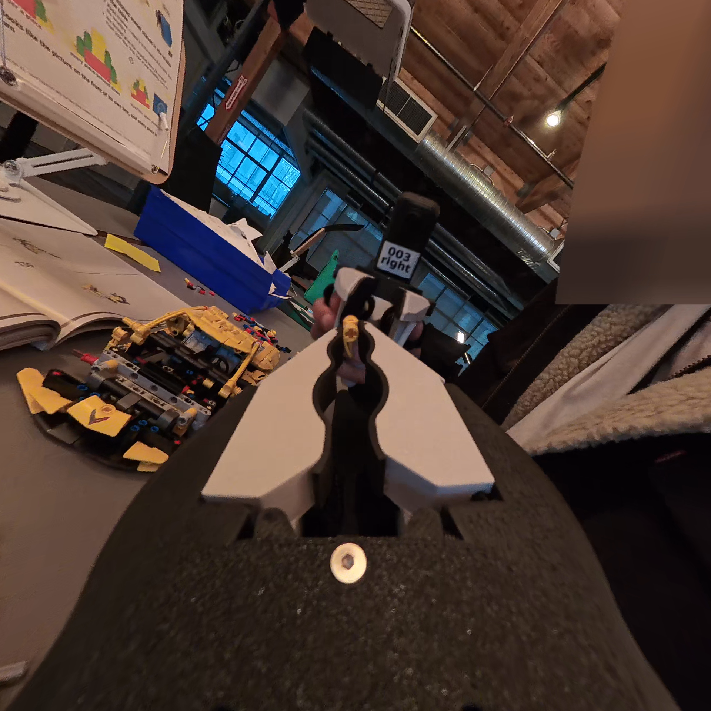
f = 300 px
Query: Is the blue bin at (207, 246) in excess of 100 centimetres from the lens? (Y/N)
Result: N
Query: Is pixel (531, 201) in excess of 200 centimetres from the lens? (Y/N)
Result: Y
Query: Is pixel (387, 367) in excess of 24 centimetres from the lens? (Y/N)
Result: N
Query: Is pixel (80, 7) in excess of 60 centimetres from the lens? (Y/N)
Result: N
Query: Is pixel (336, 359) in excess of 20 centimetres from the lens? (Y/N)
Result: N
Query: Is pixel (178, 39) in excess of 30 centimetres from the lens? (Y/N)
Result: Y
